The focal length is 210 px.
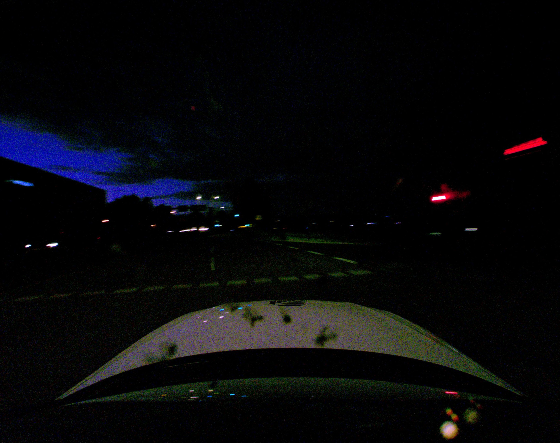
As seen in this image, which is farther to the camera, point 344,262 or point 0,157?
point 0,157

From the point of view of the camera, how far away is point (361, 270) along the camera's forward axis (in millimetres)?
6382

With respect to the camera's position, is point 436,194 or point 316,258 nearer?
point 316,258

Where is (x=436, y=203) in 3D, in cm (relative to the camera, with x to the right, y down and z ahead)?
(889, -96, 1220)

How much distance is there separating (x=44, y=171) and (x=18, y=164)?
19.7 ft

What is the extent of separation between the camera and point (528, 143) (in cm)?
388

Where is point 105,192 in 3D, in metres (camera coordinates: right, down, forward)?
(-59.62, -9.21, 69.84)

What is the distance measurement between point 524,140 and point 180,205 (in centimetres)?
6078

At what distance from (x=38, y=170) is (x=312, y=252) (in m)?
65.7

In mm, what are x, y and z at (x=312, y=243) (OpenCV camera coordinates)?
(2208, 1742, 16092)

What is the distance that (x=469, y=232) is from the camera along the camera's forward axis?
558 inches

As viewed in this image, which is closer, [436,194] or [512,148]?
[512,148]

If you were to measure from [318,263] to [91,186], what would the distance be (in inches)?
3207

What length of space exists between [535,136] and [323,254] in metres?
7.22

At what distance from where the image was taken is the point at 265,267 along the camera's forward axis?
7581mm

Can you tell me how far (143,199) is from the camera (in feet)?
221

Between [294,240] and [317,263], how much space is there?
10720 millimetres

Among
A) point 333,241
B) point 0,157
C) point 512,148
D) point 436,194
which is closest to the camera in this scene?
point 512,148

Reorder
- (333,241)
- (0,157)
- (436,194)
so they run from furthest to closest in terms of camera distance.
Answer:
(0,157) > (333,241) > (436,194)

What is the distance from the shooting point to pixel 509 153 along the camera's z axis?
158 inches

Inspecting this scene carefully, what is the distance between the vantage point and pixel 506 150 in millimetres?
4097

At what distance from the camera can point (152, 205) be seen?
68.0 metres

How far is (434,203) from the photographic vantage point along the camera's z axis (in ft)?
39.8
